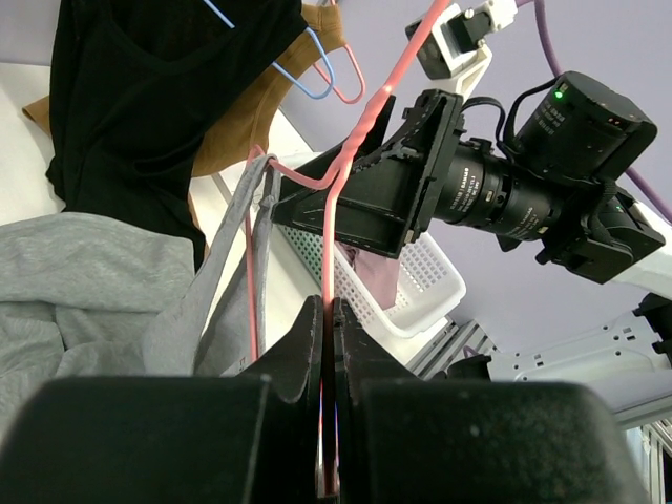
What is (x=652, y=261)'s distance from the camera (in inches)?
13.06

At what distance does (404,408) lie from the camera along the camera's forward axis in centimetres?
3.3

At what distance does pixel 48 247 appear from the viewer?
0.43 meters

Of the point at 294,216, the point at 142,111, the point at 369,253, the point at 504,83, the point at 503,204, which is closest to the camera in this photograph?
the point at 294,216

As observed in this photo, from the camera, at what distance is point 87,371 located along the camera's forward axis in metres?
0.39

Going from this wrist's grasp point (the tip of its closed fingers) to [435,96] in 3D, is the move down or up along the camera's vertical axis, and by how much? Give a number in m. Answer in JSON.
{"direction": "up", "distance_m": 0.109}

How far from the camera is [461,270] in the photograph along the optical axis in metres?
0.89

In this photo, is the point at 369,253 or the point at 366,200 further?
the point at 369,253

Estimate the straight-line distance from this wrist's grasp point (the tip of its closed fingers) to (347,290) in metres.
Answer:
0.47

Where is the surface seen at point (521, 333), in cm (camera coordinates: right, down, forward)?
(38.6, 16.3, 85.6)

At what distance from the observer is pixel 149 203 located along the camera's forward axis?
54.9 cm

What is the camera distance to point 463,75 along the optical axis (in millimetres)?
258

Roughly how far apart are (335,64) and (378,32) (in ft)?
0.41

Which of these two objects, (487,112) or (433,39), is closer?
(433,39)

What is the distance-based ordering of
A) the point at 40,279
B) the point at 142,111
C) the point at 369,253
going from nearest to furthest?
1. the point at 40,279
2. the point at 142,111
3. the point at 369,253

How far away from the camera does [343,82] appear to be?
93.5 cm

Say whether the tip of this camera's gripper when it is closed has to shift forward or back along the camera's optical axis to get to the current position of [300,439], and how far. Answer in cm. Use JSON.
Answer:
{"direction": "back", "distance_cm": 9.6}

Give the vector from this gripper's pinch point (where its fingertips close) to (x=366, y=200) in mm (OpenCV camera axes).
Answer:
(20, -53, 96)

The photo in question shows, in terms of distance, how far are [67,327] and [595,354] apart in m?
0.59

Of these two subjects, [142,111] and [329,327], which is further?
[142,111]

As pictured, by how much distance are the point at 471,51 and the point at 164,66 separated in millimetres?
346

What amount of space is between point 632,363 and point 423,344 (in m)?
0.35

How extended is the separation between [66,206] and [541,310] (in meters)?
0.82

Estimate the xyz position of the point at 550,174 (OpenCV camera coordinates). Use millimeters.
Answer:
(143, -54, 273)

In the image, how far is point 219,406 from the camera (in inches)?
1.30

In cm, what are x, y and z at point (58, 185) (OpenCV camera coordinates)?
(-35.0, -8.8, 50.7)

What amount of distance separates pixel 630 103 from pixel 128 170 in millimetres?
526
